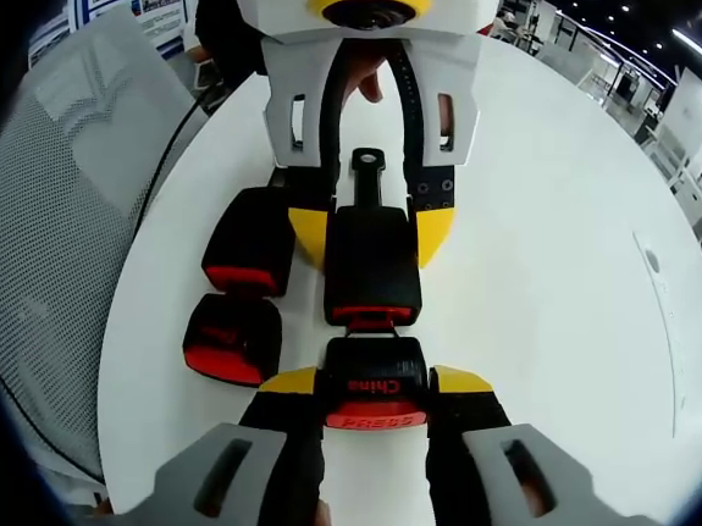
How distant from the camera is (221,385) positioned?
12.8 centimetres

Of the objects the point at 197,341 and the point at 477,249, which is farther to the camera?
the point at 477,249

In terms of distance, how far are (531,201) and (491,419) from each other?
0.777ft

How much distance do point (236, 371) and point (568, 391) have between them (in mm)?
221

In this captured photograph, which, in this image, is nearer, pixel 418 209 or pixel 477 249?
pixel 418 209

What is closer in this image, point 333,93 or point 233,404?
point 333,93

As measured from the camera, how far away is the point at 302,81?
0.087 m

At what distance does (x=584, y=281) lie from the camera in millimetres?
169

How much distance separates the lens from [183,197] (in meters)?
0.206

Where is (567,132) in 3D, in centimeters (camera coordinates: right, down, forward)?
(38.7, -23.8, 29.8)

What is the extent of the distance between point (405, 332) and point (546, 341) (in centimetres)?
11.1

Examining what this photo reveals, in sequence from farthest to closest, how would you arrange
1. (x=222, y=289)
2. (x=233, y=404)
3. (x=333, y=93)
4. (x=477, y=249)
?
(x=477, y=249) > (x=222, y=289) > (x=233, y=404) > (x=333, y=93)

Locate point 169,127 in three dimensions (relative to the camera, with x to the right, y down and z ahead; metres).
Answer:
(-0.217, -0.157, 0.217)

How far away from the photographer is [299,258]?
0.172 meters

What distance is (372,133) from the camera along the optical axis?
252mm

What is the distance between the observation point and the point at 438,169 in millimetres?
112

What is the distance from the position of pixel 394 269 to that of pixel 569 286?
0.566ft

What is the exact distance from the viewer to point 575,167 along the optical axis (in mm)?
255

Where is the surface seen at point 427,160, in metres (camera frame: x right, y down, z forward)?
(0.034, -0.046, 0.107)

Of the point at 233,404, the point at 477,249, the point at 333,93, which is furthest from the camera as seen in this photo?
the point at 477,249

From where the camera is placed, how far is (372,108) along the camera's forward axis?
0.282m

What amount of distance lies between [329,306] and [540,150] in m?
0.347

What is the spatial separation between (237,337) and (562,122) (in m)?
0.583
